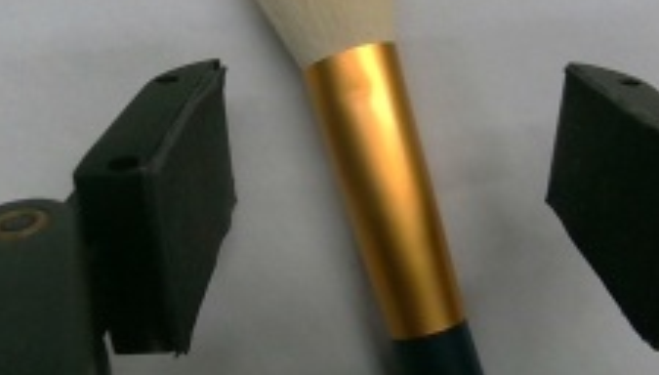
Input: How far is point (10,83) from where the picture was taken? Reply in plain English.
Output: Maybe 0.104 m.
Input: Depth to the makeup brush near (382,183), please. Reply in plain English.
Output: Depth: 0.099 m.
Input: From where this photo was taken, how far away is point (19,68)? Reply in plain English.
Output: About 0.104 m.
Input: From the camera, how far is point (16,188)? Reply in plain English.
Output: Approximately 0.102 m.
